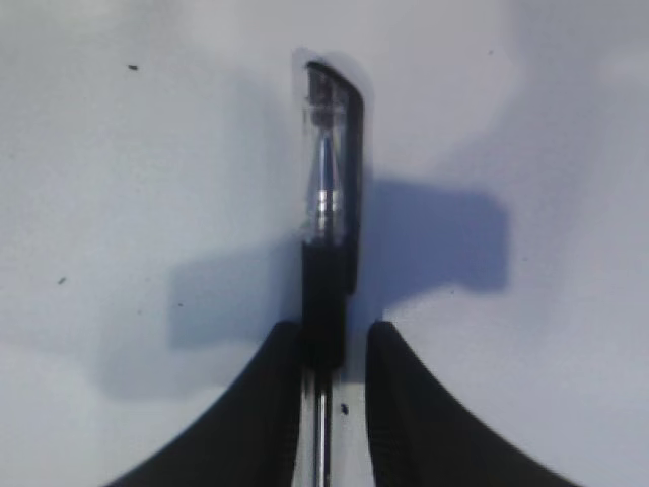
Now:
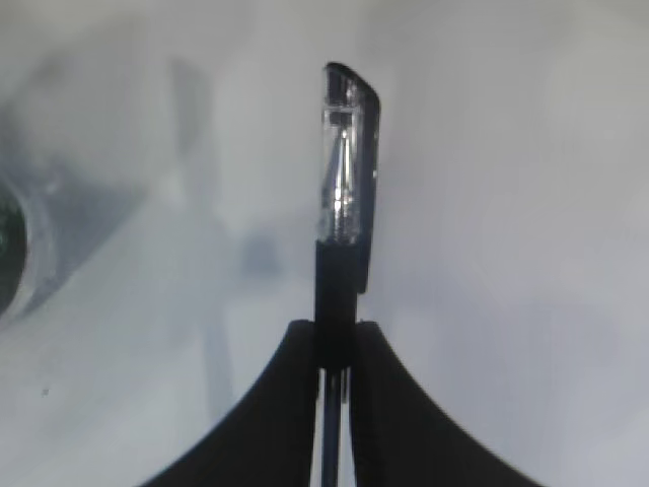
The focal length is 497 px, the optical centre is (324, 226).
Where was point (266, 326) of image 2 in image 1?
[521, 80]
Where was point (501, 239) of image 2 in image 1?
out of view
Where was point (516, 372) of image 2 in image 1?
out of view
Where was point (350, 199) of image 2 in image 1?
moved
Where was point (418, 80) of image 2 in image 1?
out of view
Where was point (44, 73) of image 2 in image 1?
out of view
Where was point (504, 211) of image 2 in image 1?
out of view
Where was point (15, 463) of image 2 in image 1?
[89, 186]
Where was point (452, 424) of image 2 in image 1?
on the gripper
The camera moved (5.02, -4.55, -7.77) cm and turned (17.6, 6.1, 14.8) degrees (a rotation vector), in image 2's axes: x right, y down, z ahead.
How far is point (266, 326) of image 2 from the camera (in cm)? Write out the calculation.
In image 1: (521, 80)
Lens distortion: small
Corrected for the turn = (521, 80) rotated by (-17.6, -6.1, -14.8) degrees = (433, 202)
Shift in x = 433 − 266 = 167 px
Pixels from centre = 433 − 324 = 109 px
Depth = (focal length × move right − pixels from centre × move ahead) / shift = (497 × 5.02 − 109 × (-7.77)) / 167 = (2494.94 − (-846.93)) / 167 = 3341.87 / 167 = 20.0 cm
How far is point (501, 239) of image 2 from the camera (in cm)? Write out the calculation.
In image 1: out of view, so can't triangulate
Depth by eye ≈ 22.5 cm
